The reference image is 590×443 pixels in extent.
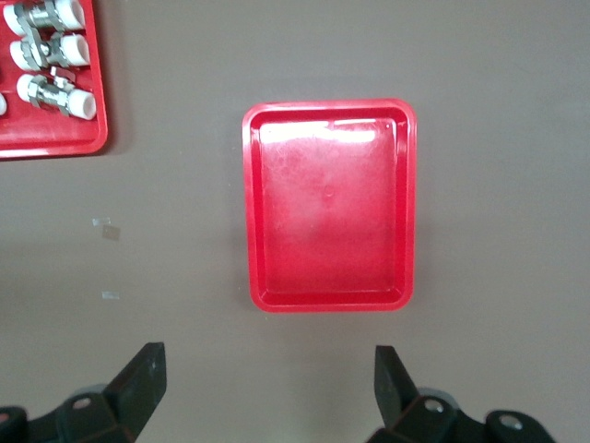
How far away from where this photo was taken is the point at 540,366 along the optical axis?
61.3 centimetres

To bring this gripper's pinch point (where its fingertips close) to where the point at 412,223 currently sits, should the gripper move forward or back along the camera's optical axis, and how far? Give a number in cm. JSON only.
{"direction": "forward", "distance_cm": 39.3}

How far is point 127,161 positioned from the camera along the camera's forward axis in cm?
58.8

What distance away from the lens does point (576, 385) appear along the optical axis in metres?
0.616

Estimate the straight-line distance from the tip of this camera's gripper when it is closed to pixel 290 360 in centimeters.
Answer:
50.2

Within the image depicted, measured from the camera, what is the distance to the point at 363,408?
63.9 cm

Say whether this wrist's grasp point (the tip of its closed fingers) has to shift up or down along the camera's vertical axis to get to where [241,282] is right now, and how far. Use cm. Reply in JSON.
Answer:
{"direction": "down", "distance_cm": 4.3}

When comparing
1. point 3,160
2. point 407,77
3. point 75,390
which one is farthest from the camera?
point 75,390

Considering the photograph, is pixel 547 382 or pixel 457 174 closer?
pixel 457 174

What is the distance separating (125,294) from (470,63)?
0.683 m

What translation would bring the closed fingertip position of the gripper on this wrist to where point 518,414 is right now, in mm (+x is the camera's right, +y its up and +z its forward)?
(73, 6, -65)

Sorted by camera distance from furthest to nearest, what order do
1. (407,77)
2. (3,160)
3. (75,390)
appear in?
(75,390) → (3,160) → (407,77)

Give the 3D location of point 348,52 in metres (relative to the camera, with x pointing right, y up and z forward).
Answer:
(0.079, 0.263, 0.546)

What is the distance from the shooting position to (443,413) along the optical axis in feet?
0.331

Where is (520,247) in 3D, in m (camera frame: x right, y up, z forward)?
(0.367, -0.041, 0.583)

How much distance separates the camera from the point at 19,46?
518 millimetres

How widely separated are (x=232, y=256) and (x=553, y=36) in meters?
0.602

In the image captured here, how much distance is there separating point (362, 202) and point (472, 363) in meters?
0.343

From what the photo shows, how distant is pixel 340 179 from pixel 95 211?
41.8 centimetres

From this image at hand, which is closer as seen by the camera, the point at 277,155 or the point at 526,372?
the point at 277,155

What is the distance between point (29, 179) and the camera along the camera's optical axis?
1.966ft

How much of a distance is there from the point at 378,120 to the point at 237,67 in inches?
9.29

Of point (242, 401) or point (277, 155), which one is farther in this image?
point (242, 401)

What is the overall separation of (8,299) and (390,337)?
0.682 m

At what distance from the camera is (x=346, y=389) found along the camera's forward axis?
0.635m

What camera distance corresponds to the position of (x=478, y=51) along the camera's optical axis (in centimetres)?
53.8

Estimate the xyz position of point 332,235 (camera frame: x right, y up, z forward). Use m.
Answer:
(0.058, -0.021, 0.592)
